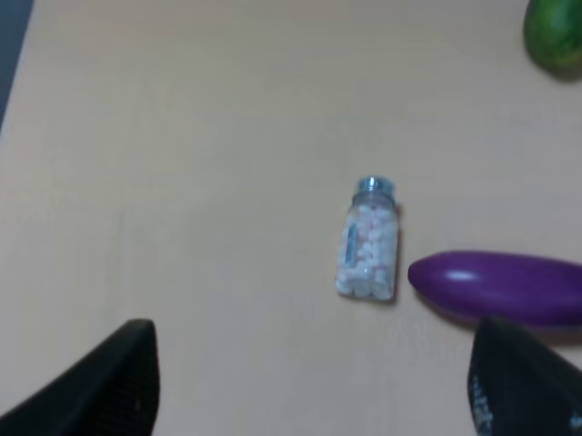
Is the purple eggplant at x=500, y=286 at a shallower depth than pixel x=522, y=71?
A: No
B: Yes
B
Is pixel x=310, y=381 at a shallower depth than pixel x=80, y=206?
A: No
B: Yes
B
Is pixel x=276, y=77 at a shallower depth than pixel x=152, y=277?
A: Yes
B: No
B
